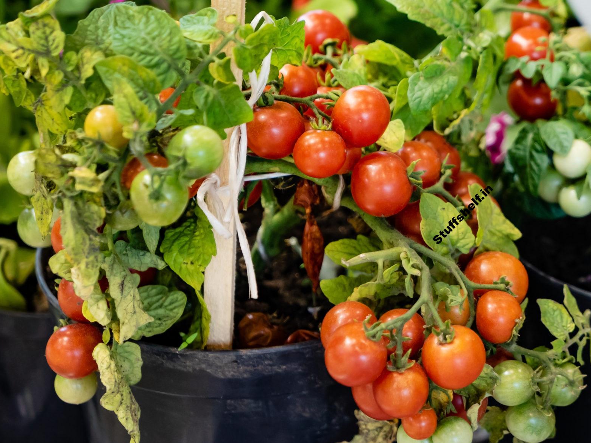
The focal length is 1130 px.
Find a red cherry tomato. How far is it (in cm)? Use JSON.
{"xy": [497, 270], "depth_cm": 55.5}
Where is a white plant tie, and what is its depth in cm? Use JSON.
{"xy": [238, 173], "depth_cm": 54.5}
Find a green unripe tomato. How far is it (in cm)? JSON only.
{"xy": [162, 201], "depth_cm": 48.3}
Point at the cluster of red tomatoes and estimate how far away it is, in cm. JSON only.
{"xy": [425, 356], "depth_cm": 51.9}
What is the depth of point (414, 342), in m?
0.537
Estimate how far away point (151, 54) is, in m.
0.512
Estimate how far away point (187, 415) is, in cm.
60.6
